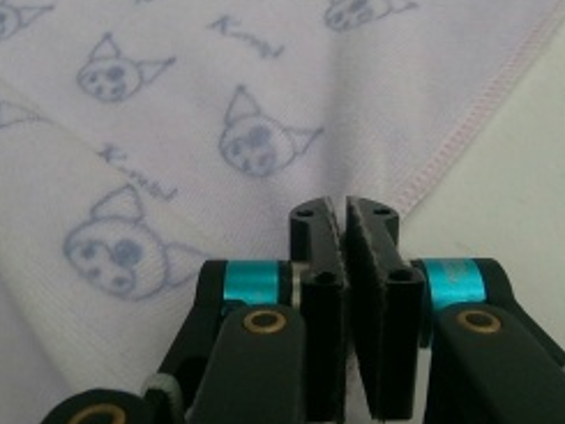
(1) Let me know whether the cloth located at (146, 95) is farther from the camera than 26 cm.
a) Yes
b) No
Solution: b)
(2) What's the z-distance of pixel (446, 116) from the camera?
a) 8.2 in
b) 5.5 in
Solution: b)
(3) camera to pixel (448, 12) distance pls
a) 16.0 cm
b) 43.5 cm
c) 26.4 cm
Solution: a)
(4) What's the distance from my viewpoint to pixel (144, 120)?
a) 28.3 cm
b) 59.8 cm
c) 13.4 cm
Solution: c)
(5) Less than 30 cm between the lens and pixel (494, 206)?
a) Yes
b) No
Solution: a)
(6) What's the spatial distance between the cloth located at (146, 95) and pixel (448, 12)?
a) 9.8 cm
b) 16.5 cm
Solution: a)
